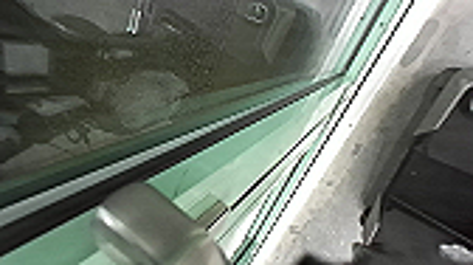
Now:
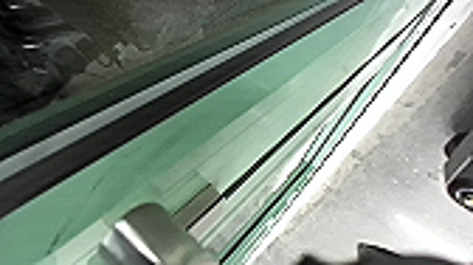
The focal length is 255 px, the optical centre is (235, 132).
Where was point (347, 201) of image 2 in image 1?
out of view
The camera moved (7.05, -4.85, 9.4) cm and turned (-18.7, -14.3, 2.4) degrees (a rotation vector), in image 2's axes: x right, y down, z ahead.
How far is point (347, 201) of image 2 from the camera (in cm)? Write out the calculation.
Same point in image 1: out of view, so can't triangulate
Depth by eye ≈ 114.3 cm
